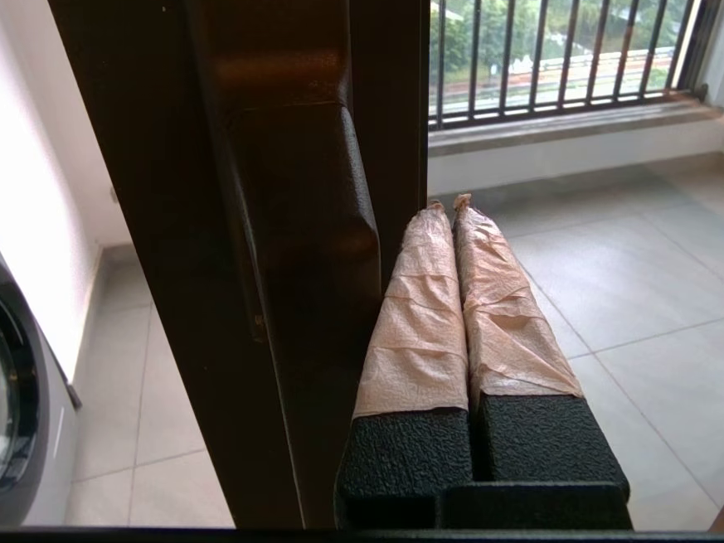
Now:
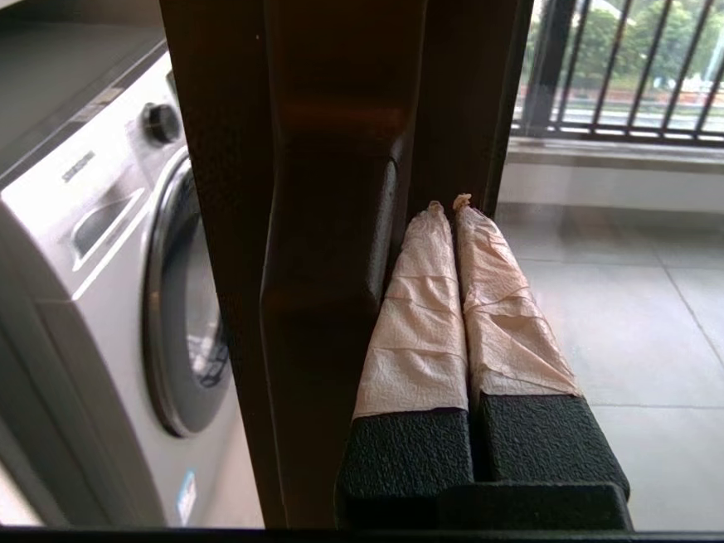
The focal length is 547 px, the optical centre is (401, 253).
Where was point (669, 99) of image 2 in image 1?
[501, 82]
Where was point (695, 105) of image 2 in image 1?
[528, 84]
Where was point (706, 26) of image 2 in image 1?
[519, 13]
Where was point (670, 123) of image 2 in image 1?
[507, 102]
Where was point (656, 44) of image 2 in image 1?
[477, 35]
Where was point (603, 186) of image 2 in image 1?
[451, 172]
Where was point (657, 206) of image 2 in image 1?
[504, 183]
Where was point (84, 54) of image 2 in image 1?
out of view
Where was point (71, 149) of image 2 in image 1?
out of view
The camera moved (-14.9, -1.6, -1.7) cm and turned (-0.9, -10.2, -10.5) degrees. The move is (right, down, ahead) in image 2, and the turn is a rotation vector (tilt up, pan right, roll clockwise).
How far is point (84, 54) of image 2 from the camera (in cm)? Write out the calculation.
Same point in image 1: out of view, so can't triangulate
Estimated depth ~ 81.2 cm
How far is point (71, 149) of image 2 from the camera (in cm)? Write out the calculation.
Same point in image 1: out of view, so can't triangulate
Estimated depth ~ 60.4 cm
